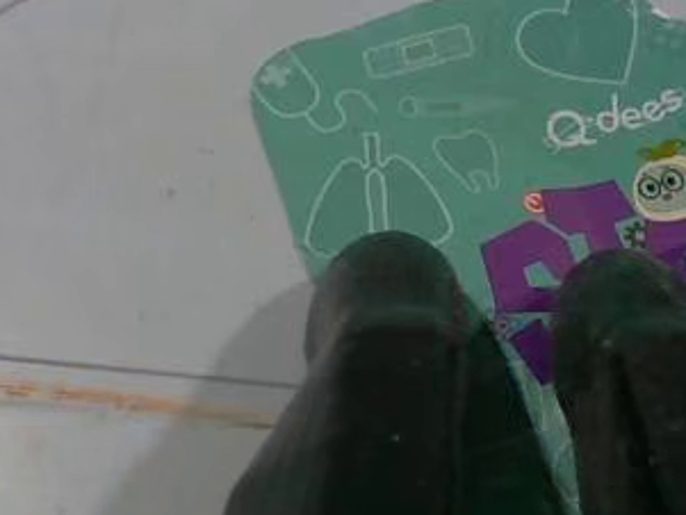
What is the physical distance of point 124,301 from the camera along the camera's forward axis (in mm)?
117

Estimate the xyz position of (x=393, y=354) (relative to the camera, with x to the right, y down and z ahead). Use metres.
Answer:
(0.004, 0.008, 0.079)

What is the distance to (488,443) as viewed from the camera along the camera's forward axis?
0.107m

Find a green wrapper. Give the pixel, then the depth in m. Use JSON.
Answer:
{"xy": [662, 238], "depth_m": 0.117}

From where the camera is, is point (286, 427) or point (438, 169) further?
point (438, 169)

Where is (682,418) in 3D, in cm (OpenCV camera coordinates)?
(2.6, 1.2, 6.9)

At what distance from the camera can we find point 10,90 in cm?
13.1

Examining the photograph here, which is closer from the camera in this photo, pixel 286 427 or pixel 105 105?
pixel 286 427

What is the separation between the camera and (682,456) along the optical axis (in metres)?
0.066

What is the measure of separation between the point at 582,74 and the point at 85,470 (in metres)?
0.084

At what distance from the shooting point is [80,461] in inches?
4.27

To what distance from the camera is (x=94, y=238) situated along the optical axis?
121 mm

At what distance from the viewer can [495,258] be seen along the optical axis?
0.116 metres

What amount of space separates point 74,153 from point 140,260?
0.062ft

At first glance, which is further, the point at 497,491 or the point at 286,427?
the point at 497,491

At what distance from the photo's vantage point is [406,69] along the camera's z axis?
0.431ft
